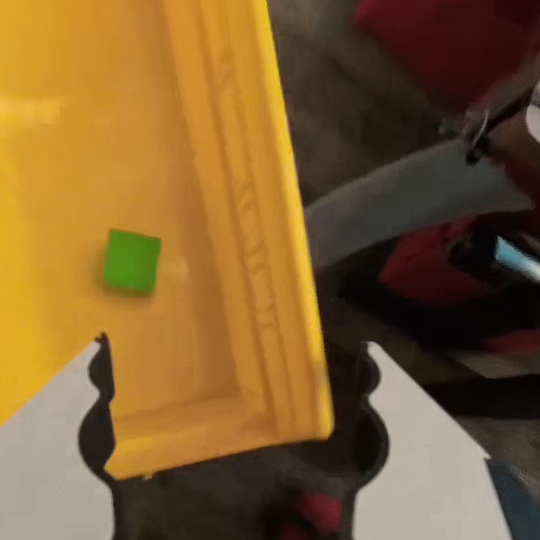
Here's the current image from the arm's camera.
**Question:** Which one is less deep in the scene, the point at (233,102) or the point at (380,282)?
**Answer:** The point at (233,102)

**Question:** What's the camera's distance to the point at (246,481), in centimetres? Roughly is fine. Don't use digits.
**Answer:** One hundred seven centimetres

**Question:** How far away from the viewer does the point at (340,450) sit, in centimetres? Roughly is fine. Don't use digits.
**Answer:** One hundred fifteen centimetres

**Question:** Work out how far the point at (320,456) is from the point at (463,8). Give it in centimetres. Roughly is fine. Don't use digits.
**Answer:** One hundred nine centimetres

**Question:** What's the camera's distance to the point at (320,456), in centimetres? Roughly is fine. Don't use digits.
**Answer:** One hundred thirteen centimetres

